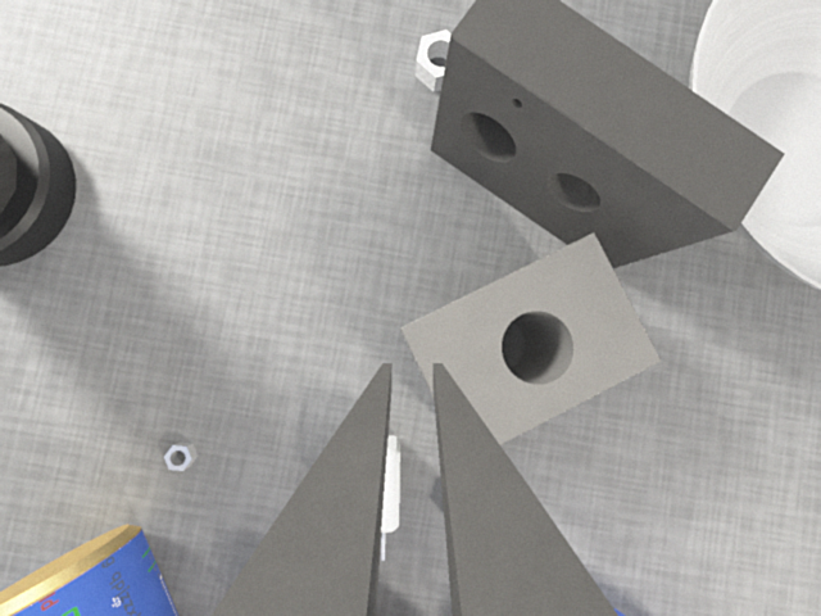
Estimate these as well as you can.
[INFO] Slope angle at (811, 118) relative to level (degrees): 0°
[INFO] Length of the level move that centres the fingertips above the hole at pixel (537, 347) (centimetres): 5.4 cm
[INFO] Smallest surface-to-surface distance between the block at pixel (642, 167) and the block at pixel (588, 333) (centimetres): 1.7 cm
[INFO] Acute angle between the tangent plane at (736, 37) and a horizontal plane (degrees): 37°
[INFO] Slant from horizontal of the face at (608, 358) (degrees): 0°
